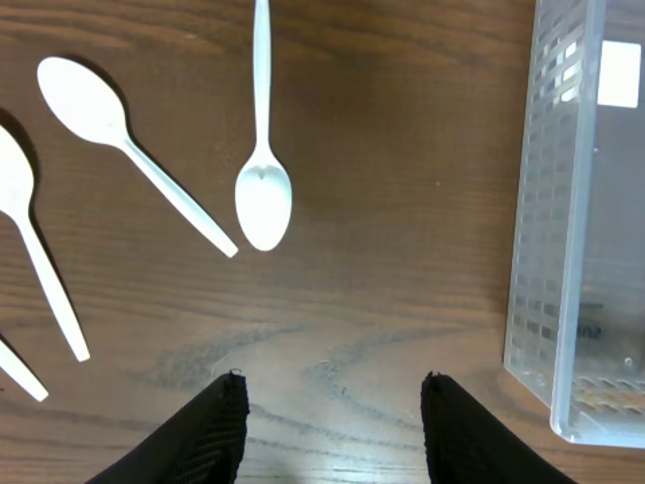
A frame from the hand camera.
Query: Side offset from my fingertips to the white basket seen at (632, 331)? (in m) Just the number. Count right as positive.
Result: 0.215
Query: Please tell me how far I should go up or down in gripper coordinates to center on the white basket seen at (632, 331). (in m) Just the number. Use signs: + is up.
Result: -0.119
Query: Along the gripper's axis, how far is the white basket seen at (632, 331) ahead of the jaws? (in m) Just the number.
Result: 0.178
